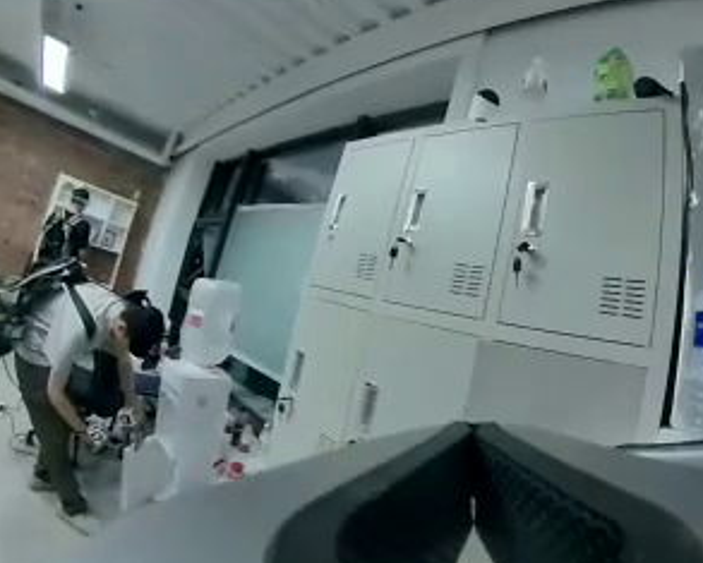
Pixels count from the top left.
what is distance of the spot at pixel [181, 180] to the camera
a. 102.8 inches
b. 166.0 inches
b
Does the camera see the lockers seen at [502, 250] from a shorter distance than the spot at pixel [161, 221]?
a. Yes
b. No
a
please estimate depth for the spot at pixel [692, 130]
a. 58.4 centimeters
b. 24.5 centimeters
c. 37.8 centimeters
c
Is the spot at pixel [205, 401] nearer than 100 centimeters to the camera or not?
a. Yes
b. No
b
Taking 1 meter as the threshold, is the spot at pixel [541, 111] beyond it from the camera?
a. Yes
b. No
b
